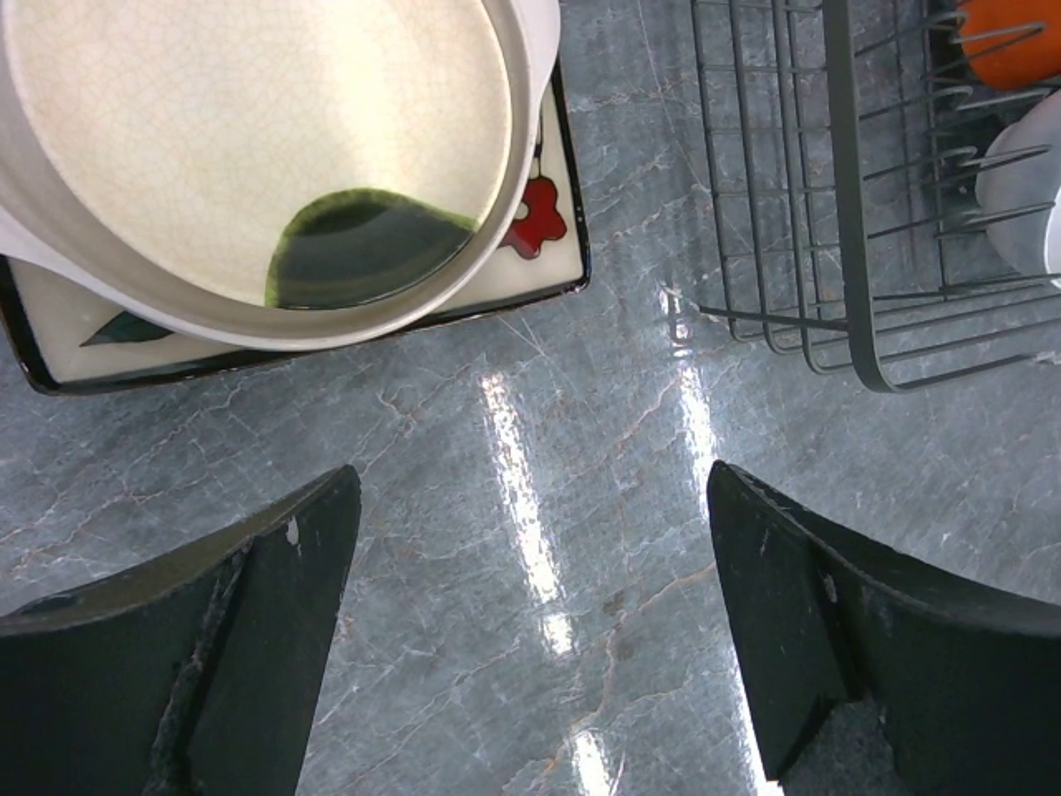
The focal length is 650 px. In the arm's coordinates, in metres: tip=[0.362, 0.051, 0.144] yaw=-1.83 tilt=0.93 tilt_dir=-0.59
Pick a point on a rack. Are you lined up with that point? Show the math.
Rack: pixel (852, 123)
Spot straight below the gripper: (407, 438)
Error right in the picture ≈ 0.126 m
Error up in the picture ≈ 0.109 m
Picture right, in the arm's axes = (cos(yaw), sin(yaw)) = (cos(-1.83), sin(-1.83)) = (-0.256, -0.967)
Picture up, in the arm's axes = (-sin(yaw), cos(yaw)) = (0.967, -0.256)
Move = error right * picture right + error up * picture up = 0.126 * (-0.256, -0.967) + 0.109 * (0.967, -0.256) = (0.073, -0.150) m
New position = tip + move = (0.362, 0.051) + (0.073, -0.150) = (0.435, -0.099) m
Distance to move = sqrt(0.073^2 + (-0.150)^2) = 0.167 m
Lined up (within 0.02 m)? 0.167 >= 0.02, so no
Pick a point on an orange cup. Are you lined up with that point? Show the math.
Orange cup: pixel (1030, 58)
Spot straight below the gripper: (407, 438)
Error right in the picture ≈ 0.350 m
Error up in the picture ≈ 0.208 m
Picture right, in the arm's axes = (cos(yaw), sin(yaw)) = (cos(-1.83), sin(-1.83)) = (-0.256, -0.967)
Picture up, in the arm's axes = (-sin(yaw), cos(yaw)) = (0.967, -0.256)
Move = error right * picture right + error up * picture up = 0.350 * (-0.256, -0.967) + 0.208 * (0.967, -0.256) = (0.112, -0.392) m
New position = tip + move = (0.362, 0.051) + (0.112, -0.392) = (0.474, -0.341) m
Distance to move = sqrt(0.112^2 + (-0.392)^2) = 0.408 m
Lined up (within 0.02 m)? 0.408 >= 0.02, so no
